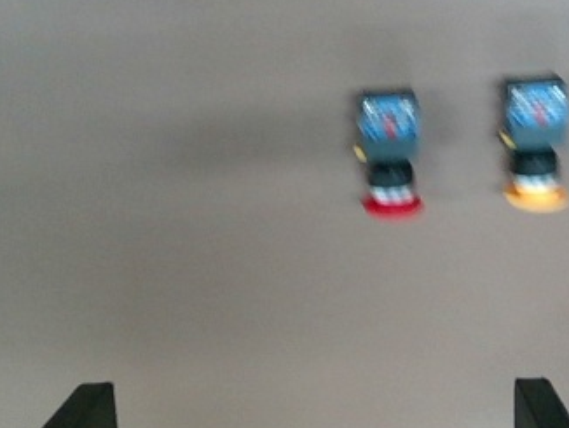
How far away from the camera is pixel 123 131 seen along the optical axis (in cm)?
45.2

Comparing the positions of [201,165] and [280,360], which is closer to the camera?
[201,165]

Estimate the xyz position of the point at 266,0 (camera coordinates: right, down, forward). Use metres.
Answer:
(-0.011, -0.128, 0.400)

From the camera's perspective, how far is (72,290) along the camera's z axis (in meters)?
0.512

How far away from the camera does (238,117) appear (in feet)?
1.430

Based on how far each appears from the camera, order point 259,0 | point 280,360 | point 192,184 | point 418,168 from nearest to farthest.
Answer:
1. point 259,0
2. point 418,168
3. point 192,184
4. point 280,360

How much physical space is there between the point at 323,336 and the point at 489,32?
0.244m

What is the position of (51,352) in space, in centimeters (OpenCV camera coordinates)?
(-17.2, 10.2, 53.9)

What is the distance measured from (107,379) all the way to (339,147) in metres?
0.261

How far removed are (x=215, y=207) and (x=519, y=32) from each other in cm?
22.8

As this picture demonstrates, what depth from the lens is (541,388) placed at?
13.9 centimetres

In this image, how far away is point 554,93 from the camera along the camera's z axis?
14.59 inches

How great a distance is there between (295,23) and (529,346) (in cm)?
28.0

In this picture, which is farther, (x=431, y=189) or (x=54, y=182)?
(x=54, y=182)

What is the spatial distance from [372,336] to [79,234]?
218 mm

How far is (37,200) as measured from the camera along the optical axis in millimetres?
484

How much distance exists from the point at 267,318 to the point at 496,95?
226mm

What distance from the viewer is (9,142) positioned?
46.8 cm

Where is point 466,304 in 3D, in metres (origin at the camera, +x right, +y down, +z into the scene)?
(0.128, 0.063, 0.471)

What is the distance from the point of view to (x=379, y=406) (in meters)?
0.519

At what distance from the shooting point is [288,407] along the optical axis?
0.532 m

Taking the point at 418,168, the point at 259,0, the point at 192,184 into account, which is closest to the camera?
the point at 259,0
